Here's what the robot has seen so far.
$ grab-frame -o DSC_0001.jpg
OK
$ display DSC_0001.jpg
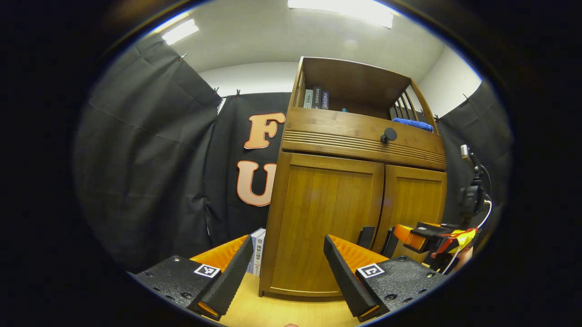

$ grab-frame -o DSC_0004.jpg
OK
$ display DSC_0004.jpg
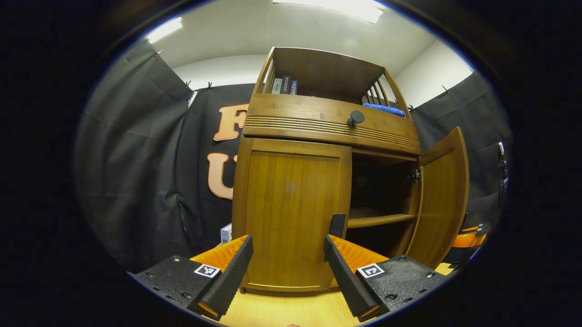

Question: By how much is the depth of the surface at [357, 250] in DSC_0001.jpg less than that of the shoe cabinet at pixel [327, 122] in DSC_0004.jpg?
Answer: 22.9 cm.

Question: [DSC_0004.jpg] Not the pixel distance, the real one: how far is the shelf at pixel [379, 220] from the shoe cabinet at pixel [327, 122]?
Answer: Approximately 33.4 cm.

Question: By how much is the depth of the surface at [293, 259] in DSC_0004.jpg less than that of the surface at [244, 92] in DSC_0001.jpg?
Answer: 78.4 cm.

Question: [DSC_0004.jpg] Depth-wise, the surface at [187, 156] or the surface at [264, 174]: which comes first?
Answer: The surface at [264, 174].

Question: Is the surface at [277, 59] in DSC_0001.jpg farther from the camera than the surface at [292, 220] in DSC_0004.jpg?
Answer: Yes.

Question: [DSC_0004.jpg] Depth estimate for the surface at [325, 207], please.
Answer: Approximately 31.2 cm.

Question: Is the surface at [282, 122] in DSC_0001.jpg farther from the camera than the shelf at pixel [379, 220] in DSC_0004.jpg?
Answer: Yes.

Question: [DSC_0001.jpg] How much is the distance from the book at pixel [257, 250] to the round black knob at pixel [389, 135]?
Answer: Approximately 58.7 cm.

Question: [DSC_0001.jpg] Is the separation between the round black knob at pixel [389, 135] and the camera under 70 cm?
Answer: Yes.

